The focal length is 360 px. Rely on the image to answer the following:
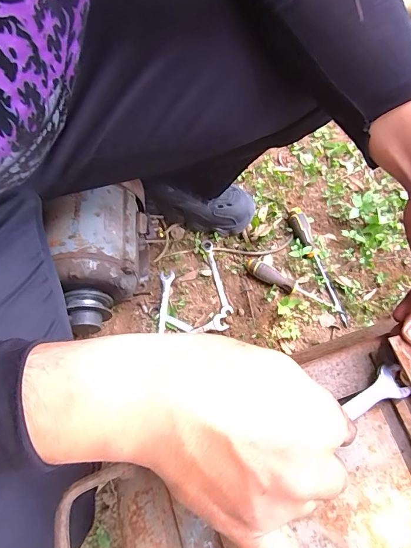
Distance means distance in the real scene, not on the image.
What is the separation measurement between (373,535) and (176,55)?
0.427 m

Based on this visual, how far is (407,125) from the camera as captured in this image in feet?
0.823

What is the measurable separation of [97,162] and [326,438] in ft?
1.246

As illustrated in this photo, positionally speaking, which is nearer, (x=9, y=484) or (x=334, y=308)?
(x=9, y=484)

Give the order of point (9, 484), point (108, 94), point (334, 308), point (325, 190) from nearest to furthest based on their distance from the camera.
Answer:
point (9, 484), point (108, 94), point (334, 308), point (325, 190)

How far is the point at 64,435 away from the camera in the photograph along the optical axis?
0.542 ft

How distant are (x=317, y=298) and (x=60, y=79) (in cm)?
50.8

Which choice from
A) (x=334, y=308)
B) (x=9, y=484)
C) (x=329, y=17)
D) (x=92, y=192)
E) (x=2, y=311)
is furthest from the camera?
(x=334, y=308)

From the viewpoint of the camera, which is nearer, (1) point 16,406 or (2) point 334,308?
(1) point 16,406

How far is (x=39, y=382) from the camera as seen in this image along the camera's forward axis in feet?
0.549

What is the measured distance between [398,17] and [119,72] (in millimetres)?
259

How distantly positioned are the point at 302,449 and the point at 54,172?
15.31 inches

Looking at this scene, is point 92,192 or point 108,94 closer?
point 108,94

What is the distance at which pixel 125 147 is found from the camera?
0.412m

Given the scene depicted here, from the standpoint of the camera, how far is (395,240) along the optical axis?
0.681m

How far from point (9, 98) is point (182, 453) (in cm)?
23.7

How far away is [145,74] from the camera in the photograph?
37.0cm

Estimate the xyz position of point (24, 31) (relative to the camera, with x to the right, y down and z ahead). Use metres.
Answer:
(-0.105, -0.142, 0.221)

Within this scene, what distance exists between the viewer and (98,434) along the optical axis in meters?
0.165

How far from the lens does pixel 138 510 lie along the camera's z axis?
249 mm

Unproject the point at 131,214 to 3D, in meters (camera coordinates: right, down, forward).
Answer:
(-0.113, -0.092, 0.570)

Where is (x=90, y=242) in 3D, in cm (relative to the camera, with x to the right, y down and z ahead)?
(-15.8, -4.4, 51.6)

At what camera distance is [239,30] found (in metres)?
0.321
